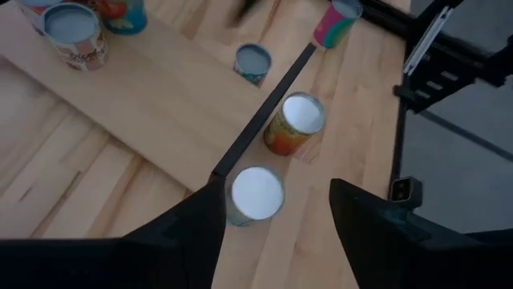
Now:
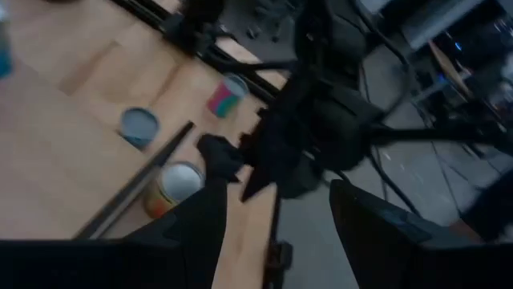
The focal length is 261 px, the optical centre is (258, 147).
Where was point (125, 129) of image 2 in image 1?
[240, 66]
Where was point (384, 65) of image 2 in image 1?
out of view
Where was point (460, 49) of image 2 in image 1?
out of view
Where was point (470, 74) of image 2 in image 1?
out of view
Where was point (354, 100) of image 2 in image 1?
moved
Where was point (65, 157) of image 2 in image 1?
[196, 96]
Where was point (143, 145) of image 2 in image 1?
[258, 81]
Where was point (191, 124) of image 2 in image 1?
[311, 47]
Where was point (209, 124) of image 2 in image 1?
[318, 57]
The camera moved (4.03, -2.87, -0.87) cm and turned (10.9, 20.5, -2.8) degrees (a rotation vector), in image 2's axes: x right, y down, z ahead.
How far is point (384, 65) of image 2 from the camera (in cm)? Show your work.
Match in image 1: out of view, so can't triangulate
Depth ≈ 522.7 cm
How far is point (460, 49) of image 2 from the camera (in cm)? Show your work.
Match in image 1: out of view, so can't triangulate
Depth ≈ 477.0 cm
